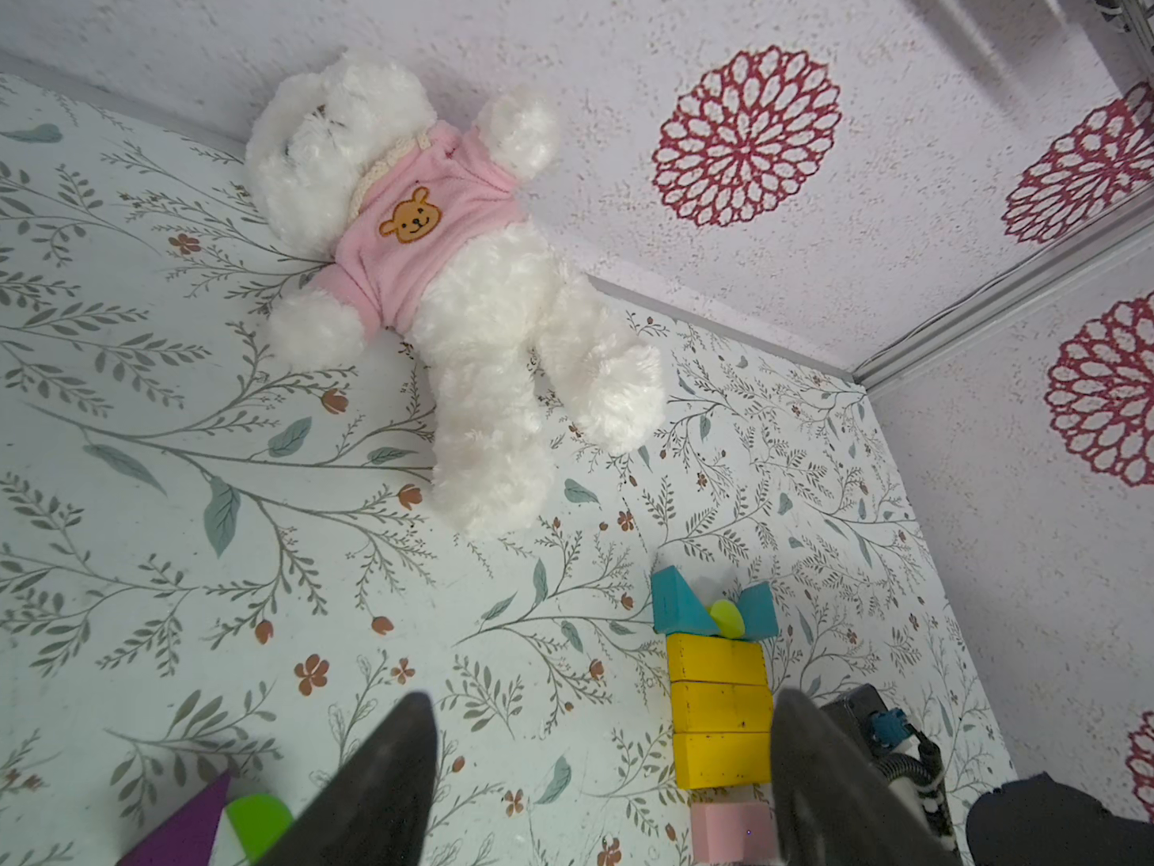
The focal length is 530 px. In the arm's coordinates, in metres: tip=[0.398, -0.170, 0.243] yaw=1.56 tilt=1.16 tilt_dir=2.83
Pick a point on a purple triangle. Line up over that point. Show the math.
Purple triangle: at (165, 864)
Going straight down, the gripper lands at: (343, 770)
Offset right in the picture ≈ -0.060 m
Offset up in the picture ≈ -0.031 m
Picture right, in the arm's axes = (cos(yaw), sin(yaw)) = (cos(1.56), sin(1.56)) = (0.011, 1.000)
Picture up, in the arm's axes = (-sin(yaw), cos(yaw)) = (-1.000, 0.011)
Move = offset right × picture right + offset up × picture up = -0.060 × (0.011, 1.000) + (-0.031) × (-1.000, 0.011) = (0.030, -0.060) m
New position = tip + move = (0.398, -0.170) + (0.030, -0.060) = (0.428, -0.230) m
Distance to move = √(0.030² + (-0.060)²) = 0.067 m
Already lined up (within 0.02 m)? 0.067 ≥ 0.02, so no
